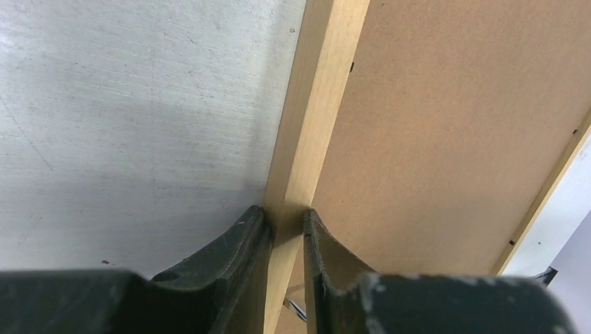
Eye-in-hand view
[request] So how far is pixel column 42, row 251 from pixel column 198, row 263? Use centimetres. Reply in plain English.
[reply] About 6.4 cm, straight-line.
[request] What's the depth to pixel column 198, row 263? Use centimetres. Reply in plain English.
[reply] Pixel column 198, row 263 sits about 8.2 cm away.
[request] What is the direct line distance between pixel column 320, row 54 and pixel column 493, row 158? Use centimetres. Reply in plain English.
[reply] My estimate is 18.2 cm.
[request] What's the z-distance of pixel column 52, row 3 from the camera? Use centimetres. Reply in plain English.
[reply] About 8.2 cm from the camera.
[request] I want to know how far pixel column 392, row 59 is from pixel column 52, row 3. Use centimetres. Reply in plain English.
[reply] 11.8 cm
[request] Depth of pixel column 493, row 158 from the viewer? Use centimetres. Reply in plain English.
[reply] Pixel column 493, row 158 sits about 23.5 cm away.
